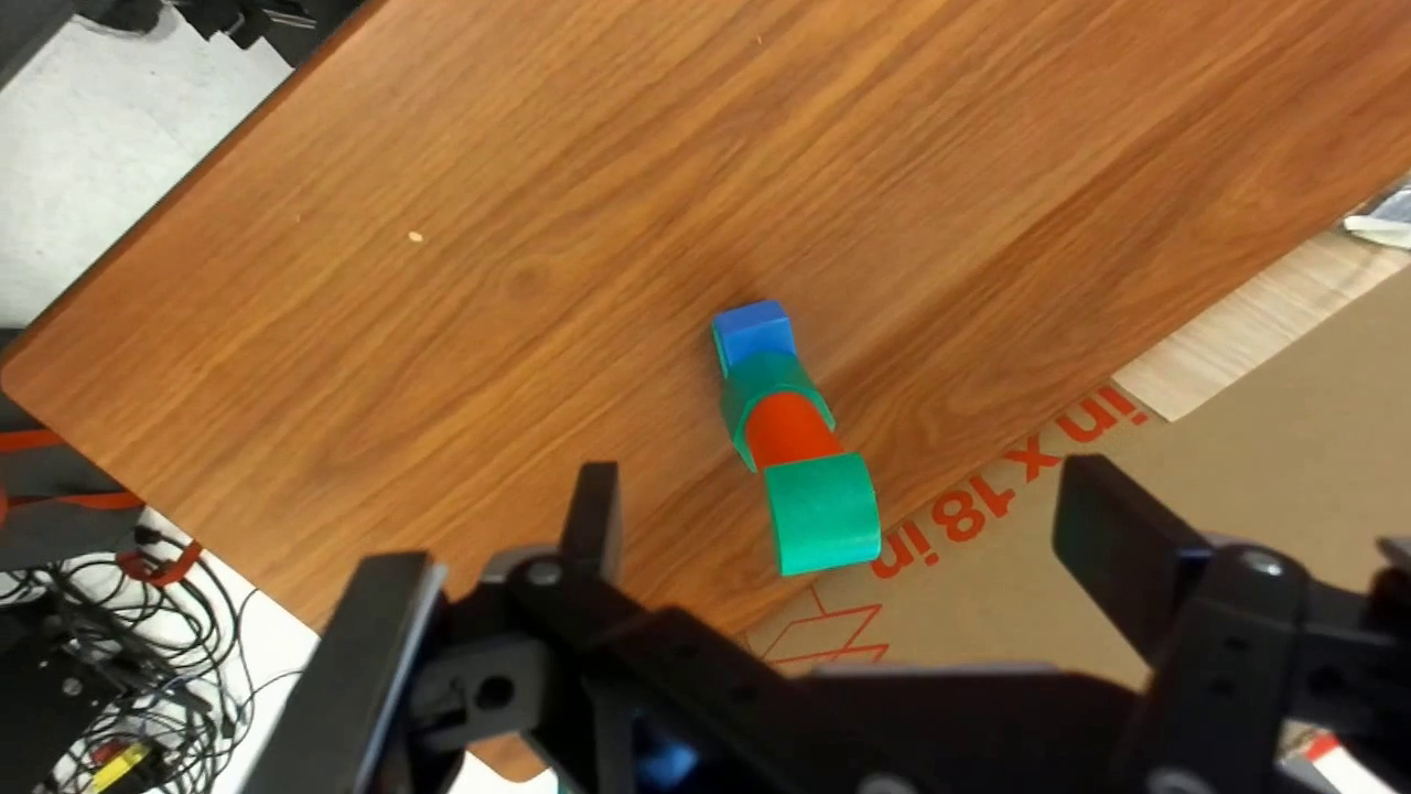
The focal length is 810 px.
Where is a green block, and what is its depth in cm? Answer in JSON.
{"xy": [820, 492], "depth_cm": 23.7}
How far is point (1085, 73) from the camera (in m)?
0.348
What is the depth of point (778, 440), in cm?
28.2
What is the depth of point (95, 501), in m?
1.084
